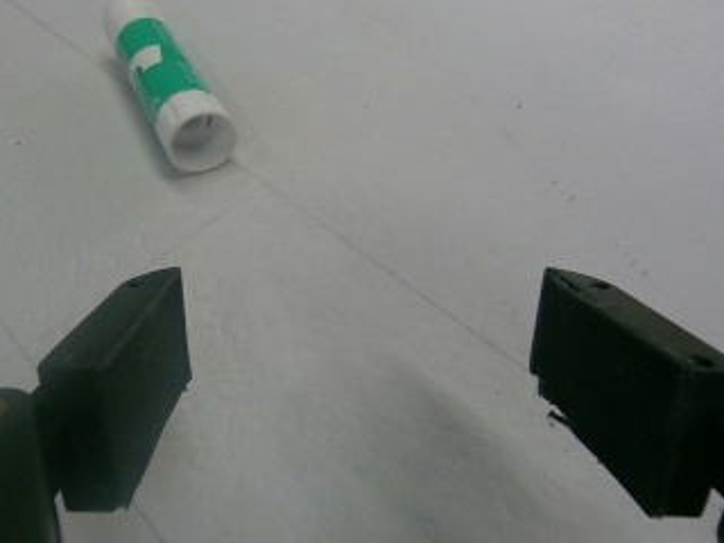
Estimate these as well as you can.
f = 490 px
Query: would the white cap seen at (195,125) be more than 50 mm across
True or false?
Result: False.
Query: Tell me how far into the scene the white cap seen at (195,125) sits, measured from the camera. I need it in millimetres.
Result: Roughly 163 mm from the viewpoint.
